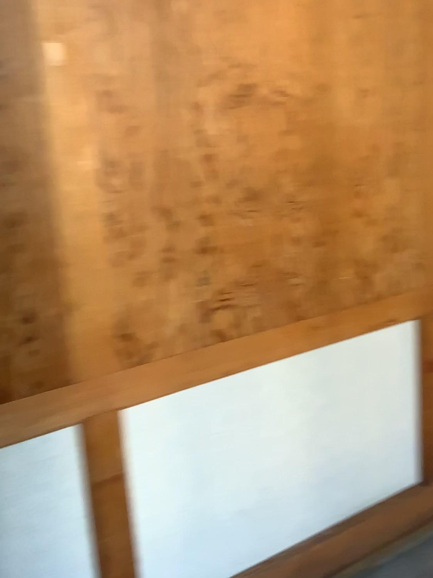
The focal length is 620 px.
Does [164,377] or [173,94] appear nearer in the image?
[173,94]

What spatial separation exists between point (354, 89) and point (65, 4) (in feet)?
3.03

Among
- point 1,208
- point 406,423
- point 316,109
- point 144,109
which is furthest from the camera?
point 406,423

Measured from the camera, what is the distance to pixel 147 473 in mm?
1782

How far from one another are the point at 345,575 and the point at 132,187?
5.13ft

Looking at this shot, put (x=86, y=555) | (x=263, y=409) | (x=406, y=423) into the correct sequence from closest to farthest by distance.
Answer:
1. (x=86, y=555)
2. (x=263, y=409)
3. (x=406, y=423)

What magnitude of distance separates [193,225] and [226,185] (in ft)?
0.49

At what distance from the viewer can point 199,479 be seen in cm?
188

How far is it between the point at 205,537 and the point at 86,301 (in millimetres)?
861

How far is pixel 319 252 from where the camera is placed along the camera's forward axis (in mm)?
1940

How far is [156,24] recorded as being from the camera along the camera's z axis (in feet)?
5.02

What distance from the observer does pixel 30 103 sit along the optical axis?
140 cm

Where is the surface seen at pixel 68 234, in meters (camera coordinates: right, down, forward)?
(-0.36, -0.13, 1.51)

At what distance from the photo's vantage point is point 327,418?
212cm

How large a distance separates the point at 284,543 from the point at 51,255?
49.9 inches

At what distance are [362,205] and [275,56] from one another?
22.3 inches

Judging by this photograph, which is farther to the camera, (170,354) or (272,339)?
(272,339)

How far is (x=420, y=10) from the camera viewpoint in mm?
2005

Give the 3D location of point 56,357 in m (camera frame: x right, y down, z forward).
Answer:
(-0.39, 0.17, 1.55)

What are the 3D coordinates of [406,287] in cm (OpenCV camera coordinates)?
(67, -1, 218)

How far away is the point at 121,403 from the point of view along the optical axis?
1668mm

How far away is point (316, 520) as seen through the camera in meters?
2.17

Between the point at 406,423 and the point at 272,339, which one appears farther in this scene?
the point at 406,423
